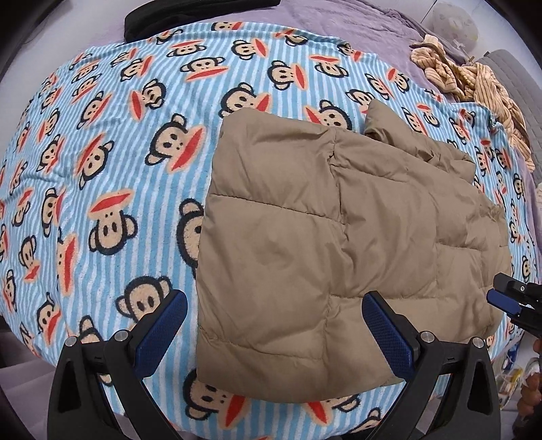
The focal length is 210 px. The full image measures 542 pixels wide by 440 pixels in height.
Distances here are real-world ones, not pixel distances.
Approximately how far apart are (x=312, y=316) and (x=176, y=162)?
21.5cm

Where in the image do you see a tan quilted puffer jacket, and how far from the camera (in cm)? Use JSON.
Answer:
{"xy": [338, 244], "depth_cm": 15.6}

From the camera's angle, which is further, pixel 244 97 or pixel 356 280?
pixel 244 97

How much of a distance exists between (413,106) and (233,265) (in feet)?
1.71

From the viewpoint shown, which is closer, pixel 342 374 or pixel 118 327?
pixel 342 374

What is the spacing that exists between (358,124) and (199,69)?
0.27m

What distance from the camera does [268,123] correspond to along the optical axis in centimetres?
16.5

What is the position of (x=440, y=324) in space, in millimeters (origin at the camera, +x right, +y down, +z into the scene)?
(167, 93, 143)

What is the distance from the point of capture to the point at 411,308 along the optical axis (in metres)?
0.15

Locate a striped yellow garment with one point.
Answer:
(474, 84)

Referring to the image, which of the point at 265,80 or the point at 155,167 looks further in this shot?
the point at 265,80

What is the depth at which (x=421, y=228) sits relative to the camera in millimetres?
158

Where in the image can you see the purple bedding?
(356, 20)

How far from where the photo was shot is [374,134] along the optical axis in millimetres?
223

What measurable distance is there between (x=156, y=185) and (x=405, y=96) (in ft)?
1.77

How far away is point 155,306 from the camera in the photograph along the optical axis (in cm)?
18.7

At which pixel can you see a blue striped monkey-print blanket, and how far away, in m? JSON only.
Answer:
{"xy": [101, 169], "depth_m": 0.201}

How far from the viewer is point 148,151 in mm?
213

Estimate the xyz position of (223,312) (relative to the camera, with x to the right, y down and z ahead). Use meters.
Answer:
(-0.037, 0.061, 0.144)

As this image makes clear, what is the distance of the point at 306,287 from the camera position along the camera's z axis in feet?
0.49

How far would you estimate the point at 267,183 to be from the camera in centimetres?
15.5
